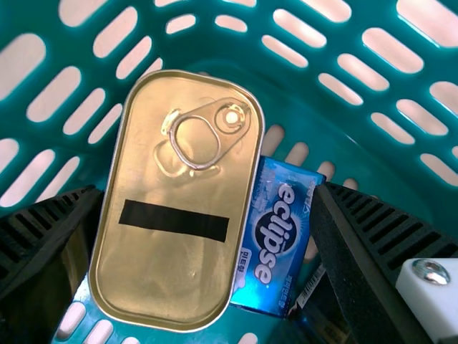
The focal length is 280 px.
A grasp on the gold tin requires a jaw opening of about 2.2in.
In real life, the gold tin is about 4.0in long.
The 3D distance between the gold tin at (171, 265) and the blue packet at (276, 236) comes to 2.2in.
